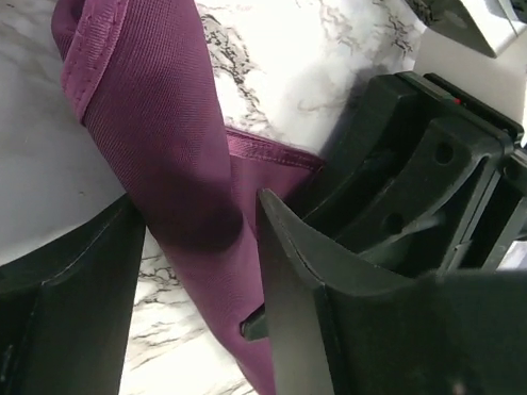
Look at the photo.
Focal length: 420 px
distance camera to the roll at (161, 98): 11 cm
